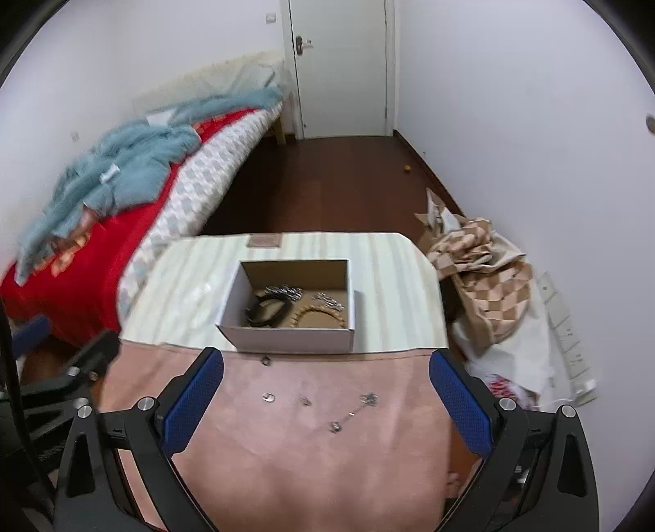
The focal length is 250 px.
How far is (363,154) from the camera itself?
6.071ft

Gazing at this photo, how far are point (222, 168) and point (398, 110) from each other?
1.84 meters

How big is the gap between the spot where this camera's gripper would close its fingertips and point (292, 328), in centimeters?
18.2

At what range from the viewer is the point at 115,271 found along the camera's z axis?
42.4 centimetres

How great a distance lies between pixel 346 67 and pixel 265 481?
8.183 feet

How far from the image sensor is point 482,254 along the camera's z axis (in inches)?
27.12

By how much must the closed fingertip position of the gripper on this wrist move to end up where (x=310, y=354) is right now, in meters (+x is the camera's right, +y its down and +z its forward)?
(-0.024, 0.074, 0.228)

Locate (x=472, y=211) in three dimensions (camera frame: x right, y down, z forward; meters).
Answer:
(0.724, -0.331, 1.070)

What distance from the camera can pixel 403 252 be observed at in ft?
1.53

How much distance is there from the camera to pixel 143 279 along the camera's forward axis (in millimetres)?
464

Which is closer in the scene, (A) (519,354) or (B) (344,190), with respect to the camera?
(A) (519,354)

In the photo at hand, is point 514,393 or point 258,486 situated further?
point 514,393

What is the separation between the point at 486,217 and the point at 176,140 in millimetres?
1361

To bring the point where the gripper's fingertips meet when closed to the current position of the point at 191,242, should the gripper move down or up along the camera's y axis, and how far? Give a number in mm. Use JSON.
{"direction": "up", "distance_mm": 120}

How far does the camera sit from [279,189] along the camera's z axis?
152.5 centimetres

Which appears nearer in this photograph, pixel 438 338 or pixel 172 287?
pixel 438 338

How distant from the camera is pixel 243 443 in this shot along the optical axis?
0.27 m

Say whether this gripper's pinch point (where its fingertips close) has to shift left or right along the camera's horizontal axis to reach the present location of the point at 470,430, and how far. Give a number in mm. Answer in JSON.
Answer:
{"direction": "right", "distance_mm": 49}

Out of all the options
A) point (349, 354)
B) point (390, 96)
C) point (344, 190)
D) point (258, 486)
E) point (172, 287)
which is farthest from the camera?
point (390, 96)

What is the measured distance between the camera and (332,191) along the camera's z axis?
1.48 metres

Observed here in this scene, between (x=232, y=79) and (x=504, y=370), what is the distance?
99.55 inches

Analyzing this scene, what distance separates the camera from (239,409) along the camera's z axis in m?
0.30

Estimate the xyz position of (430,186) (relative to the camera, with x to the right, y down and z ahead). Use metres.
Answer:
(0.689, -0.603, 1.489)

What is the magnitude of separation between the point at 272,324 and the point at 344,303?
120mm

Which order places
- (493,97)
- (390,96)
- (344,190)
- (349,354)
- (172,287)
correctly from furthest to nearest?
(390,96) → (344,190) → (493,97) → (172,287) → (349,354)

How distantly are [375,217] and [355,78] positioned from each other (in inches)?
58.48

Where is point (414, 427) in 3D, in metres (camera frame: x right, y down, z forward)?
(0.116, 0.197, 0.275)
